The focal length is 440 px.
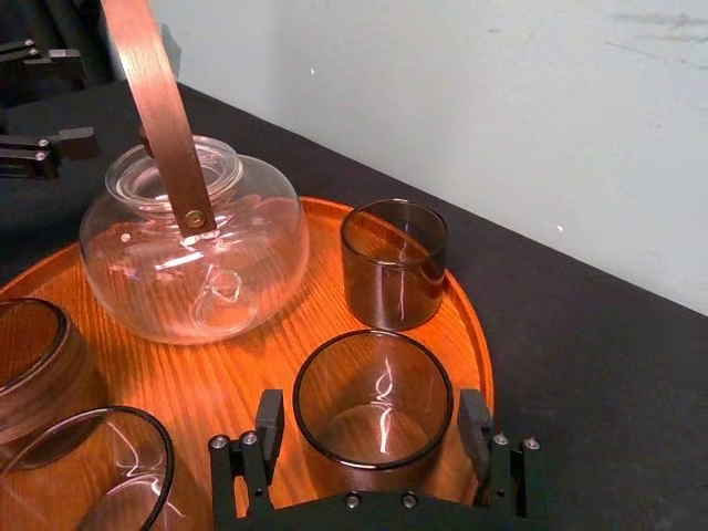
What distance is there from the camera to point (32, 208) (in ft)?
1.390

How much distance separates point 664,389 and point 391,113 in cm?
31.5

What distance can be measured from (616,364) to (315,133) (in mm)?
399

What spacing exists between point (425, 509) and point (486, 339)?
175 mm

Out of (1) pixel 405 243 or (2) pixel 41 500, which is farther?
(1) pixel 405 243

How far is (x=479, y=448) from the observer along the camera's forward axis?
0.154 m

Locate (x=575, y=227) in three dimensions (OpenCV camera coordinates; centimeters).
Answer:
(17.0, -3.5, 33.6)

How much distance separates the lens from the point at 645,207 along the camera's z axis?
0.959 ft

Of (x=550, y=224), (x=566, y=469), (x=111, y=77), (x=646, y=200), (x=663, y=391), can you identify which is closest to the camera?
(x=566, y=469)

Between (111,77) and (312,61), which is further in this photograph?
(111,77)

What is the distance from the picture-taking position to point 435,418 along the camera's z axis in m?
0.185

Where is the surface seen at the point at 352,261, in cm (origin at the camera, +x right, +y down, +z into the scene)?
(-0.3, -0.6, 26.4)

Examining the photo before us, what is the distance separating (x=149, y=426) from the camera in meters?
0.177

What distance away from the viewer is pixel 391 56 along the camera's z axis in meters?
0.390

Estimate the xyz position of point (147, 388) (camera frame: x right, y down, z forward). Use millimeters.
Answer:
(-124, 69, 256)

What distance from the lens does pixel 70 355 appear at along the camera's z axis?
0.698ft

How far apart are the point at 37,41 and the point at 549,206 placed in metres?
0.932

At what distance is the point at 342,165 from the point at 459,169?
0.455 ft

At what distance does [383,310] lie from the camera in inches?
10.81

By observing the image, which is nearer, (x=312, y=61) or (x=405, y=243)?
(x=405, y=243)

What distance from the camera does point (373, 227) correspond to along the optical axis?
29.4 centimetres

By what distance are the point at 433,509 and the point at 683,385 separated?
0.211 m

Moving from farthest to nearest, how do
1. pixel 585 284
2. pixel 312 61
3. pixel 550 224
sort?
pixel 312 61 > pixel 550 224 > pixel 585 284
